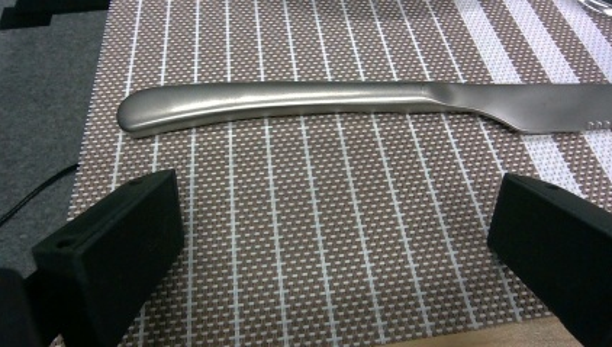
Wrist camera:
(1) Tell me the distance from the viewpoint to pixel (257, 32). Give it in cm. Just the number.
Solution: 13
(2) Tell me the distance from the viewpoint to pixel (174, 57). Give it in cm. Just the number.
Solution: 13
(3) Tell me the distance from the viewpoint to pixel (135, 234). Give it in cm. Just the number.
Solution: 7
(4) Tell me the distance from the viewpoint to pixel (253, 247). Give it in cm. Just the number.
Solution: 9
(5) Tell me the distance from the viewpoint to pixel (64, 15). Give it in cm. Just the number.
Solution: 89
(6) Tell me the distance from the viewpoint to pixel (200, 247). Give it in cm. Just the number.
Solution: 9
